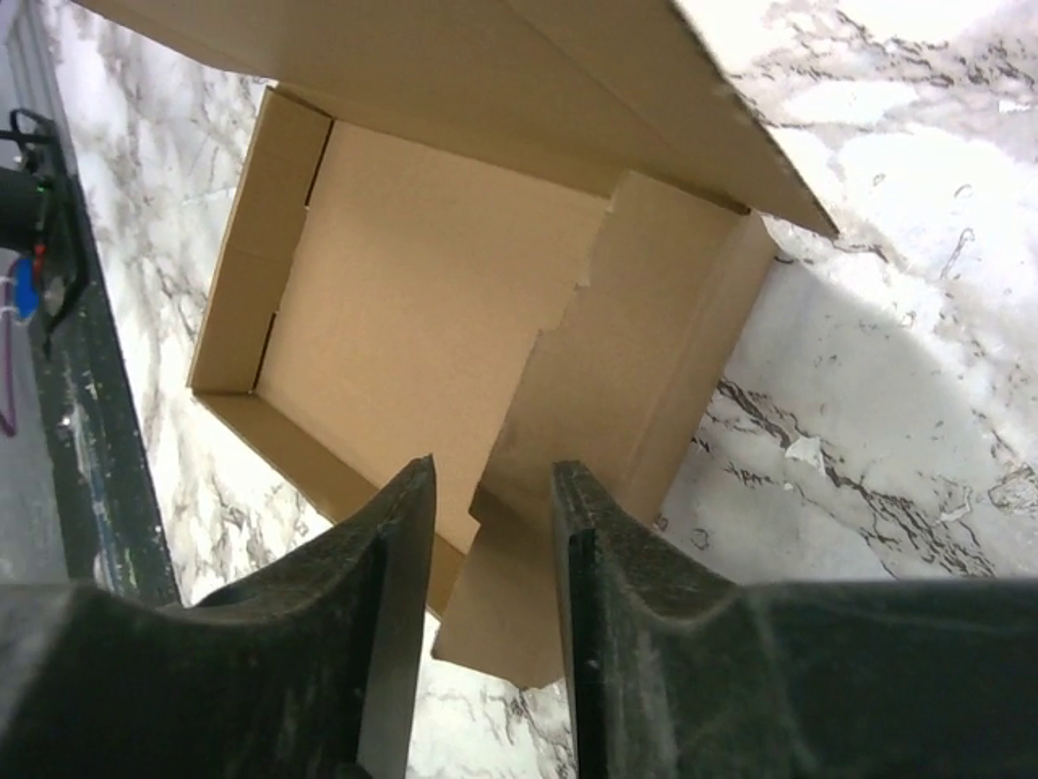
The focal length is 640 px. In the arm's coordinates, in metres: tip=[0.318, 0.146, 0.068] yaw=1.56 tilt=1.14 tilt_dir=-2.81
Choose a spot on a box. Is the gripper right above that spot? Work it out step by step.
Box: pixel (495, 258)
Going straight down, the gripper lands at: (500, 471)
Error right in the image ~ -0.037 m
Error up in the image ~ 0.075 m
Image right, in the arm's axes = (cos(yaw), sin(yaw)) = (cos(1.56), sin(1.56)) = (0.011, 1.000)
Image up, in the arm's axes = (-sin(yaw), cos(yaw)) = (-1.000, 0.011)
Move = error right * image right + error up * image up = -0.037 * (0.011, 1.000) + 0.075 * (-1.000, 0.011) = (-0.075, -0.036) m
Goal = tip + move = (0.318, 0.146) + (-0.075, -0.036) = (0.243, 0.110) m
Length of the move = sqrt((-0.075)**2 + (-0.036)**2) = 0.083 m
Lined up (within 0.02 m)? 0.083 >= 0.02, so no
